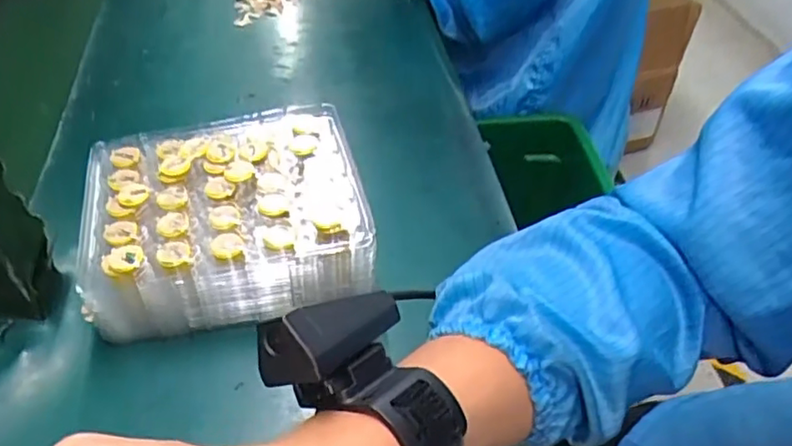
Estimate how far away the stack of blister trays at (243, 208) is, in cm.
43.6
